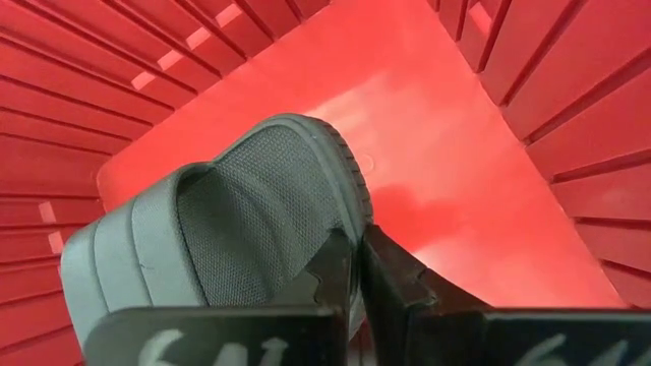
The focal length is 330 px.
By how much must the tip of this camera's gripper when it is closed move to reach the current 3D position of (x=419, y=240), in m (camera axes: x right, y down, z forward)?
(0.064, 0.025, 0.156)

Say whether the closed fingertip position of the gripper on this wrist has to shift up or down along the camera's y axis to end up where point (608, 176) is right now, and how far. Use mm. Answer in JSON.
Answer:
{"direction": "up", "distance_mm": 24}

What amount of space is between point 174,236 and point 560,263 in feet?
0.832

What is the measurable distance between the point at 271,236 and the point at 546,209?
21.3 centimetres

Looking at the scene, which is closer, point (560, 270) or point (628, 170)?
point (628, 170)

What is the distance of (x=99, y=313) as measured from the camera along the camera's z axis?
12.1 centimetres

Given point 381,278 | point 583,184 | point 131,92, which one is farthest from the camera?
point 131,92

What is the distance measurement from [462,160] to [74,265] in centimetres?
24.9

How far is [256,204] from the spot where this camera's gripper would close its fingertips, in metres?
0.045

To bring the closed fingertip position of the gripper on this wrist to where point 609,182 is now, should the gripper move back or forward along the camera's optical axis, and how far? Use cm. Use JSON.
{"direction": "forward", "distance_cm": 5.6}

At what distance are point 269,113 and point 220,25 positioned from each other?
0.084 m

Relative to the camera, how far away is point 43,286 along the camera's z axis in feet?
0.905

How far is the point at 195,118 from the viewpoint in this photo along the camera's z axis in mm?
340

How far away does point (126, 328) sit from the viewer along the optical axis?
0.035 m

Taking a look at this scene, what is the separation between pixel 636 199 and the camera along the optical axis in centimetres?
15.3

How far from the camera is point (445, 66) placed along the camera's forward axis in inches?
10.52

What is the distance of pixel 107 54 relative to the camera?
0.824 feet

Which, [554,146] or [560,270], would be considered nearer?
[554,146]

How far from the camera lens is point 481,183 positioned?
253mm

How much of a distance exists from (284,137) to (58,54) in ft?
0.738

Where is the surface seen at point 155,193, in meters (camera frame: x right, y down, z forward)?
(-0.063, 0.003, 0.120)

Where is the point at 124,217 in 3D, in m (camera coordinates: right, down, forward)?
(-0.076, 0.012, 0.123)

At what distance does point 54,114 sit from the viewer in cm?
28.2

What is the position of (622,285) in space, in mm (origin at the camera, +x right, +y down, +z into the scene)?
(190, 64, 211)

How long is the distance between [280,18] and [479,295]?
285 millimetres

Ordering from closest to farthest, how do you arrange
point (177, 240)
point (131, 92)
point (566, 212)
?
1. point (177, 240)
2. point (566, 212)
3. point (131, 92)
